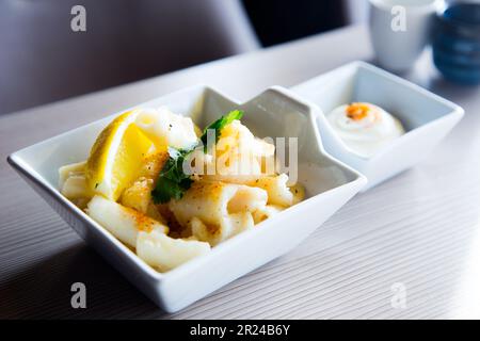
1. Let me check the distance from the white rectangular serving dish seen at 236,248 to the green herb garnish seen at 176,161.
6.8 centimetres
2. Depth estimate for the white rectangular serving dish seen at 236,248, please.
52.0 centimetres
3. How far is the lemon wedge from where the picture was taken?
56.4 centimetres
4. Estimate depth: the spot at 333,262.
58.4 centimetres
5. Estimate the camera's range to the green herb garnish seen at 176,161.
55.8 centimetres
